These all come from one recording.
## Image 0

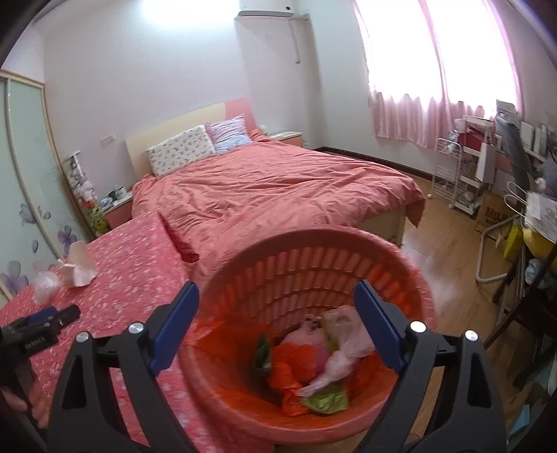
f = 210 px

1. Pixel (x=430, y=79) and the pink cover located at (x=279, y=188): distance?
186.4cm
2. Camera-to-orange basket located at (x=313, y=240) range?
31.8cm
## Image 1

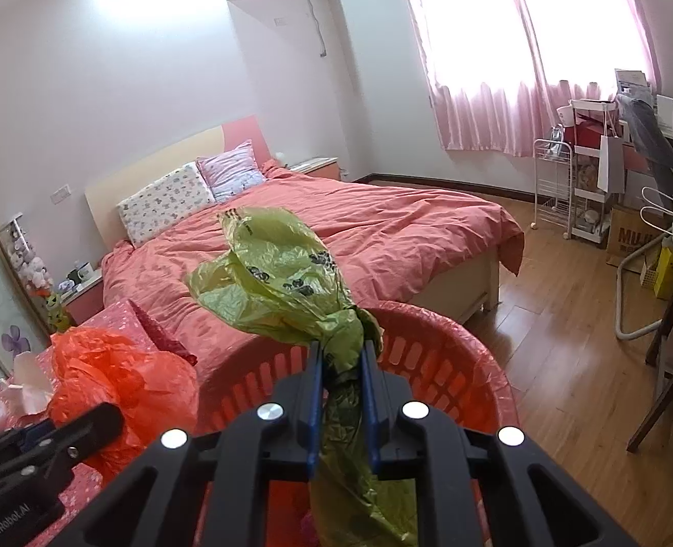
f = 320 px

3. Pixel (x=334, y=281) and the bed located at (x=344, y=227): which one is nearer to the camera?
pixel (x=334, y=281)
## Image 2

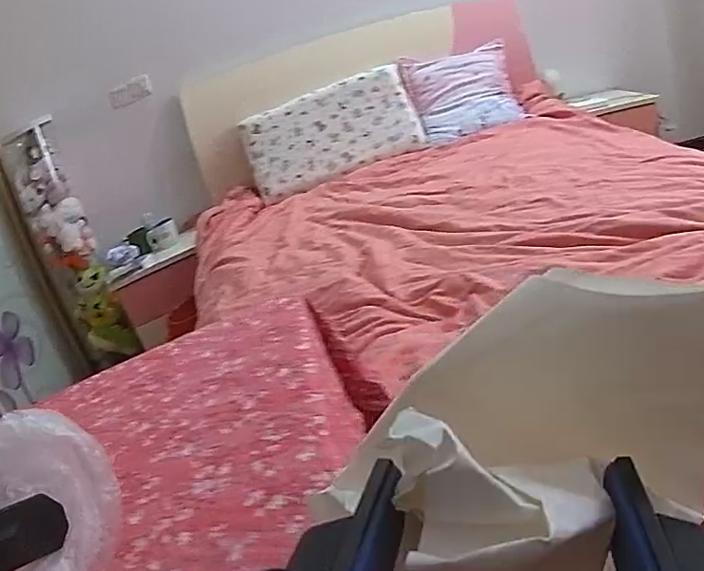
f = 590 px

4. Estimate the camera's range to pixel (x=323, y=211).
190.4cm
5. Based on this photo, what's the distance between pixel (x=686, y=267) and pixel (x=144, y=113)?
223.0cm
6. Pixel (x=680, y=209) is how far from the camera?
106.7cm
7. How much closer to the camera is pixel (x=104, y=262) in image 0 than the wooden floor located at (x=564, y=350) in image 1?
59.9cm
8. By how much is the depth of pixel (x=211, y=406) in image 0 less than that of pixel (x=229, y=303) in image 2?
132.0cm
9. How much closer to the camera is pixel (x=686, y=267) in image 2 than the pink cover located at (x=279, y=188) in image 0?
23.5cm
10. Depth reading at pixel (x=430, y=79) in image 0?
124.6cm
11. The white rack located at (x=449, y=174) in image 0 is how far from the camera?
153.6cm
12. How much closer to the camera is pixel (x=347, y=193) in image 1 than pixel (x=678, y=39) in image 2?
107.6cm
